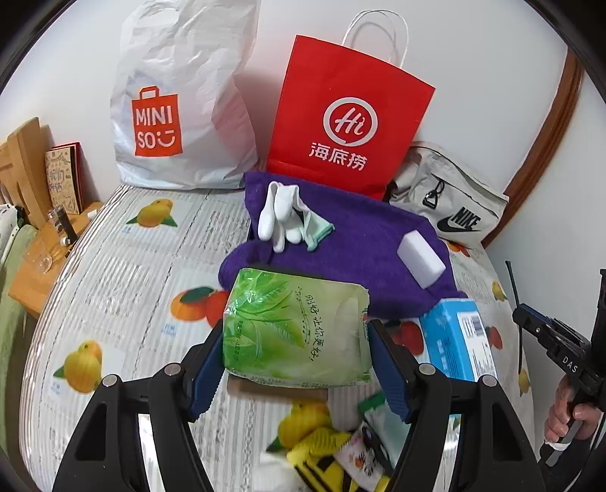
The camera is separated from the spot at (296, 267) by 11.8 inches.
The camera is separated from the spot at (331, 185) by 15.7 inches.
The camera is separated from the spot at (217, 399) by 7.3 inches.
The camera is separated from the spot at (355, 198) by 15.6 inches.
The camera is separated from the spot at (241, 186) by 14.4 inches.
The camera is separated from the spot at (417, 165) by 15.3 inches.
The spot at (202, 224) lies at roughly 12.2 inches from the camera.
